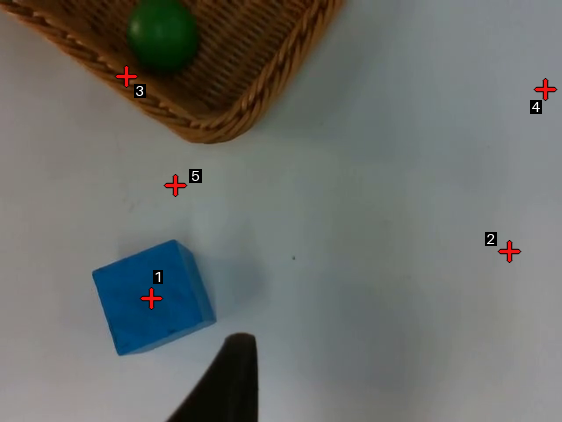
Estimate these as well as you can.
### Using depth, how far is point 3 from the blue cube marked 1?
The distance is about 0.128 m.

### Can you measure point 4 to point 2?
Estimated: 0.115 m.

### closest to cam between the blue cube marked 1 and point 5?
The blue cube marked 1, I think.

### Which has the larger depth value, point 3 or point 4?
Point 4 is farther.

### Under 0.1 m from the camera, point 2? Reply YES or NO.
NO

